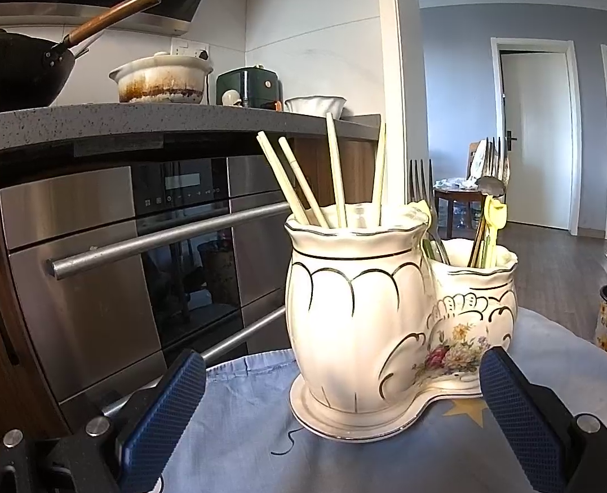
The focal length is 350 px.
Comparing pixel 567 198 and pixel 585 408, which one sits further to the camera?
pixel 567 198

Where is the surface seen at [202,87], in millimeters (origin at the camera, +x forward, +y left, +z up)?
(783, 262, 397)

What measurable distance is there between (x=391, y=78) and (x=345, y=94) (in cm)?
17.7

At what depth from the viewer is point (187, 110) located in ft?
1.571

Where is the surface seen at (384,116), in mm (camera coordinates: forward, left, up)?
(1041, -253, 421)

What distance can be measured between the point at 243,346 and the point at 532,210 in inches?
141.51

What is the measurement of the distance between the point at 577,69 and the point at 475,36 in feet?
3.753

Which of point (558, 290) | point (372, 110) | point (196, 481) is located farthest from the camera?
point (558, 290)

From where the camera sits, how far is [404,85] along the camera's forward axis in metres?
0.985

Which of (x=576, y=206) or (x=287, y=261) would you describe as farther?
(x=576, y=206)

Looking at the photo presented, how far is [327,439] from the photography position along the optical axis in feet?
0.699

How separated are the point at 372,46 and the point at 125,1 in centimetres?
84.3

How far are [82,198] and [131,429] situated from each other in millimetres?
421

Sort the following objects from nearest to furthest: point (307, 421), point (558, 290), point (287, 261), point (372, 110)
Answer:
point (307, 421) < point (287, 261) < point (372, 110) < point (558, 290)

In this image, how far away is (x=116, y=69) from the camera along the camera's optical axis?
0.660m

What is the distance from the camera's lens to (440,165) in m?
3.443

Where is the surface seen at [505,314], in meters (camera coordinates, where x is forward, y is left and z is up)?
(0.203, -0.135, -0.045)

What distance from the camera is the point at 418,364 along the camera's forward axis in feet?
0.634

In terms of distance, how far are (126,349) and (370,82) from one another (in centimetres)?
102.6

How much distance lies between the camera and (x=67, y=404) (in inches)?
14.41

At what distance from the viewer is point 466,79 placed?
120.20 inches

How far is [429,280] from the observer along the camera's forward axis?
0.198 meters
